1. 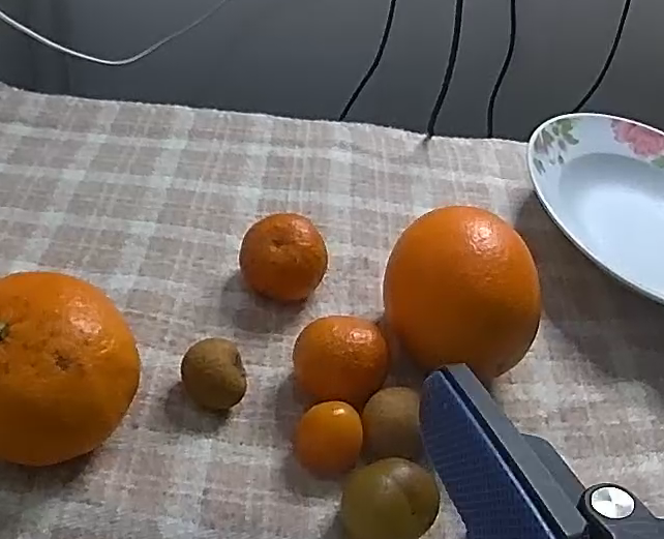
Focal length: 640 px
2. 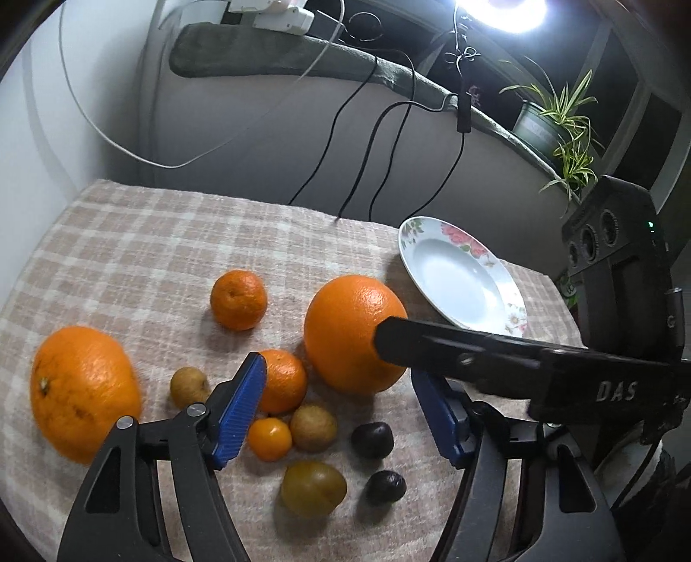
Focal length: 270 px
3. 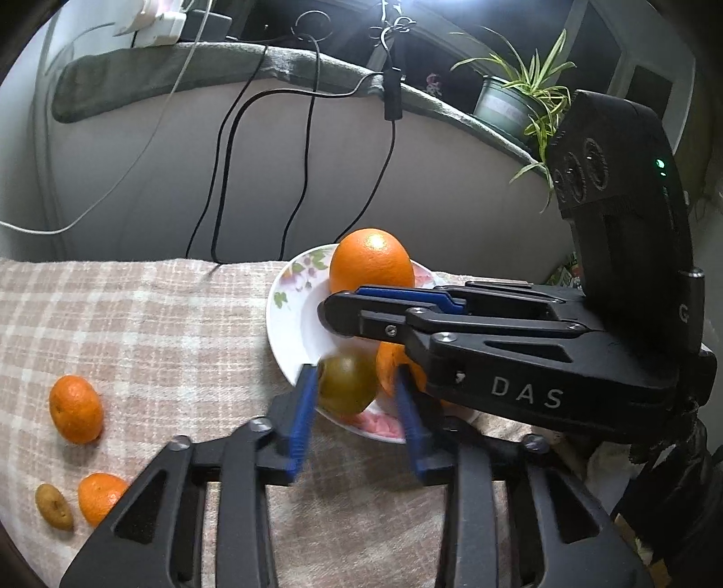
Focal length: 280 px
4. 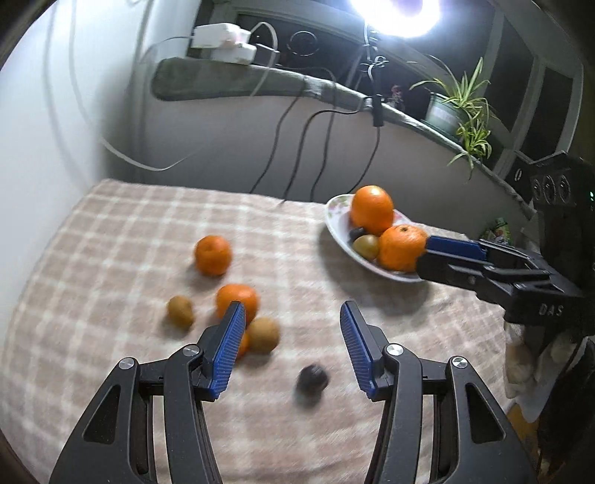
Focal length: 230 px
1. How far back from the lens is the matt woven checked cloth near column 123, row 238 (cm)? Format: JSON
{"value_cm": 21.0}
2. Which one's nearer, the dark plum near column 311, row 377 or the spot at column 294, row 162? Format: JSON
{"value": "dark plum near column 311, row 377"}
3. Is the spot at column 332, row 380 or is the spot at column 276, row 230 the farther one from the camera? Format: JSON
{"value": "spot at column 276, row 230"}
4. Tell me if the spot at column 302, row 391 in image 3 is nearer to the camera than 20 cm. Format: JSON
{"value": true}
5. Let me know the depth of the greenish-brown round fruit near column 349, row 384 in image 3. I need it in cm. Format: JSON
{"value_cm": 10.8}
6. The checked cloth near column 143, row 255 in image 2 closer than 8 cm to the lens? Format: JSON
{"value": false}
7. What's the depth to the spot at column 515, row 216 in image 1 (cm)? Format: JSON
{"value_cm": 35.7}
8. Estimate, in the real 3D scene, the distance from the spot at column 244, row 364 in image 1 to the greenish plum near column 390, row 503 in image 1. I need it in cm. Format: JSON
{"value_cm": 9.3}
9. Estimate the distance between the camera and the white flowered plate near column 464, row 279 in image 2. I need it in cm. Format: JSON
{"value_cm": 29.3}
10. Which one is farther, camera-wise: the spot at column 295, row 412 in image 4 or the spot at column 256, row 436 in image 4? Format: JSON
{"value": "spot at column 295, row 412 in image 4"}
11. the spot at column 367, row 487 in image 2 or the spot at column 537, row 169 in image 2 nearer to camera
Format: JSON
{"value": "spot at column 367, row 487 in image 2"}
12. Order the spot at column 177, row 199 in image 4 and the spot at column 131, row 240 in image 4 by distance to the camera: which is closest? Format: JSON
{"value": "spot at column 131, row 240 in image 4"}
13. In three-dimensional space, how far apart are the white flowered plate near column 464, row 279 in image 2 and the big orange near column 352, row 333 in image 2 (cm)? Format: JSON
{"value_cm": 21.6}
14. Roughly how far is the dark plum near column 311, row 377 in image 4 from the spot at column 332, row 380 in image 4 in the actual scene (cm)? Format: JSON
{"value_cm": 3.2}
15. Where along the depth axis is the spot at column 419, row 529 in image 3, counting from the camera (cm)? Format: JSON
{"value_cm": 12.4}
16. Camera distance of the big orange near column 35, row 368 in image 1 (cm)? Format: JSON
{"value_cm": 17.8}
